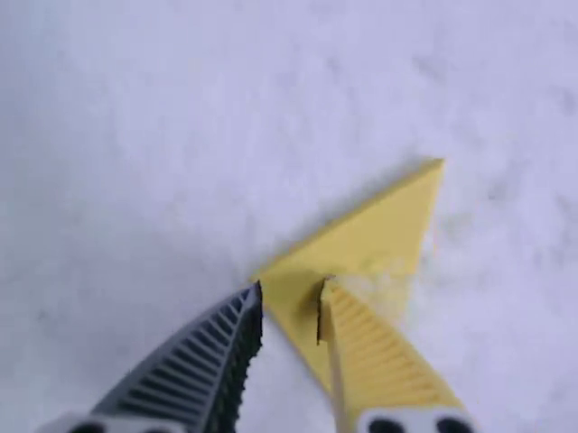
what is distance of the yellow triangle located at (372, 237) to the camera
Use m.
0.13 m
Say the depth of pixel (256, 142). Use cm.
12 cm
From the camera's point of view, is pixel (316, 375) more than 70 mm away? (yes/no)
yes
